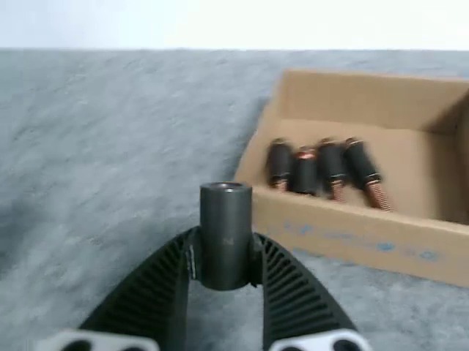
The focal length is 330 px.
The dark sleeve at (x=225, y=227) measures 2 centimeters across.
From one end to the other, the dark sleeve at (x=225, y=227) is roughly 4 centimeters.
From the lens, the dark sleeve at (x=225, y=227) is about 12 centimeters away.
